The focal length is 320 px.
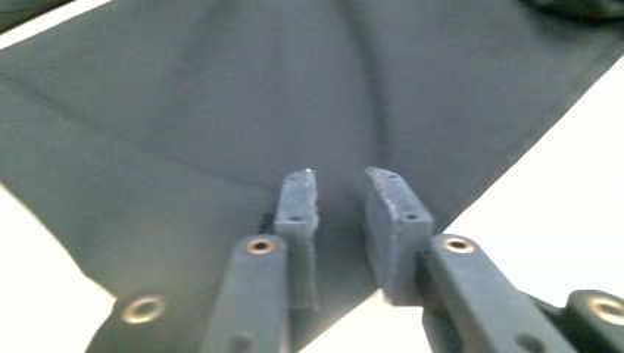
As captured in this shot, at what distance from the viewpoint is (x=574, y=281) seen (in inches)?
5.01

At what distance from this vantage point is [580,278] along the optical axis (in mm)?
130

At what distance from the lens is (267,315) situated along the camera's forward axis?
52 mm

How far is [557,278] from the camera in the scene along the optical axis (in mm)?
129

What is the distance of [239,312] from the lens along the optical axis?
2.09 inches
